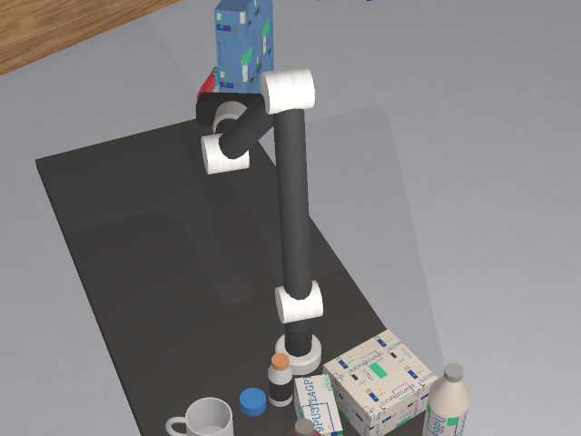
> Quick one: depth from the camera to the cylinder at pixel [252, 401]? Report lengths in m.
I'd say 1.69 m.
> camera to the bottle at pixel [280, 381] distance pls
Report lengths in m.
That's 1.66 m.
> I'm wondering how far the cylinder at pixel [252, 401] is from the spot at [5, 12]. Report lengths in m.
Just about 2.34 m.
